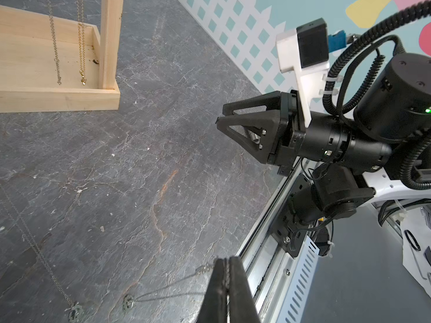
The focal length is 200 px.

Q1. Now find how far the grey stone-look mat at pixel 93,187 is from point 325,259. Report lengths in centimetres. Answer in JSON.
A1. {"value_cm": 43.8}

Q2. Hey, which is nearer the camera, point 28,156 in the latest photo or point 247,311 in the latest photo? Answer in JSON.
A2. {"value": "point 247,311 in the latest photo"}

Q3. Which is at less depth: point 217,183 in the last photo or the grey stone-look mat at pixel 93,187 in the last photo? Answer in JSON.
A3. {"value": "grey stone-look mat at pixel 93,187 in the last photo"}

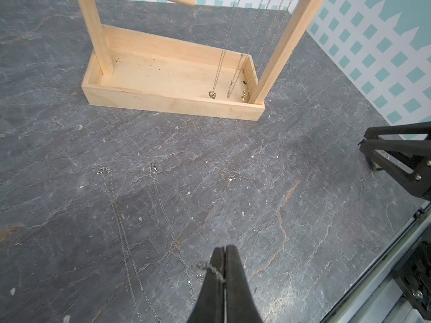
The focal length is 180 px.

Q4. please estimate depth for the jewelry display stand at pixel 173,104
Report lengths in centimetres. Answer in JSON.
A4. {"value_cm": 31.2}

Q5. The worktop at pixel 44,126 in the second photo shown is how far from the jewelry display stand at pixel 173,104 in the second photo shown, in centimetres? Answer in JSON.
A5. {"value_cm": 18.4}

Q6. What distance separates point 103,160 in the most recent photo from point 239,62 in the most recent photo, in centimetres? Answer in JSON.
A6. {"value_cm": 34.0}

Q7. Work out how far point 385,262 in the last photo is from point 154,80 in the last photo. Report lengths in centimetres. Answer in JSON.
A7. {"value_cm": 51.4}

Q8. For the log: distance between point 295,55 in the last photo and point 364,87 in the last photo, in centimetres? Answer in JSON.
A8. {"value_cm": 28.0}

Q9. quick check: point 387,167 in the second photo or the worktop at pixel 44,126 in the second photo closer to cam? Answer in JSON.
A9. {"value": "point 387,167 in the second photo"}

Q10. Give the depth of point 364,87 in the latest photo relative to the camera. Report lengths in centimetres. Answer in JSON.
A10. {"value_cm": 59.3}

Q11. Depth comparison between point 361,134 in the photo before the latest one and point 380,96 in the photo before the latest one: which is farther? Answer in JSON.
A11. {"value": "point 361,134 in the photo before the latest one"}

